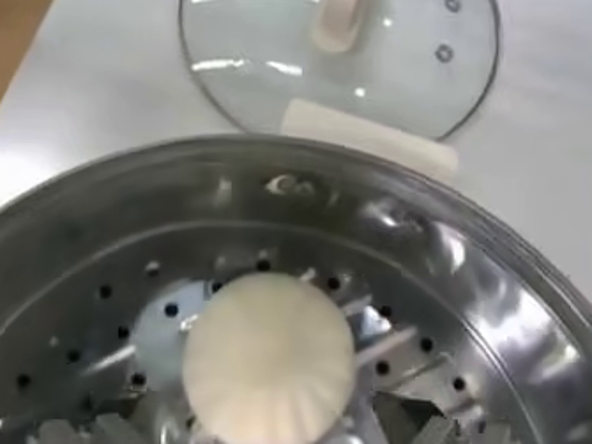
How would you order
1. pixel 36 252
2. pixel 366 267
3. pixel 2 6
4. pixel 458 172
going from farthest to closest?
pixel 2 6
pixel 458 172
pixel 366 267
pixel 36 252

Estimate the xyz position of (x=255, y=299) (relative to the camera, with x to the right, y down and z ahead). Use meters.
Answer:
(-0.019, 0.035, 0.259)

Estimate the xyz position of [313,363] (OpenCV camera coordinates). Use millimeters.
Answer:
(7, 62, 250)

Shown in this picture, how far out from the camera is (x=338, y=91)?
50.1 centimetres

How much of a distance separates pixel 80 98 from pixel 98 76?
25mm

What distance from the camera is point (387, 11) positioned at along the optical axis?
0.537m

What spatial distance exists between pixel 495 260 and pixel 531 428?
7.7 centimetres

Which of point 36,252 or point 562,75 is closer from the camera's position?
point 36,252

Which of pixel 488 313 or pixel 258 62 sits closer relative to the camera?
pixel 488 313

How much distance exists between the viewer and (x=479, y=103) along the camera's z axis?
51.5cm

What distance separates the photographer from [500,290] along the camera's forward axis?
24.5cm

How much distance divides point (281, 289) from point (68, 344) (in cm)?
10.3

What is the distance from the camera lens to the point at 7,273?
0.225 meters

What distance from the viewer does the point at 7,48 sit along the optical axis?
1286 millimetres

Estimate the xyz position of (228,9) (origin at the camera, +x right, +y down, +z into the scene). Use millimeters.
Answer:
(-61, -185, 517)

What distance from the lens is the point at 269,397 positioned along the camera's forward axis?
24.2 centimetres

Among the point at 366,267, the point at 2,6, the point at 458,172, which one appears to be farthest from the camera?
the point at 2,6

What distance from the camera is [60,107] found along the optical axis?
1.526ft

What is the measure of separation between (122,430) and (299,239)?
14.8cm

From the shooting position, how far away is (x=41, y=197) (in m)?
0.213

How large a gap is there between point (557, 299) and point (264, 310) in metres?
0.116

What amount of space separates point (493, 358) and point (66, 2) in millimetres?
451
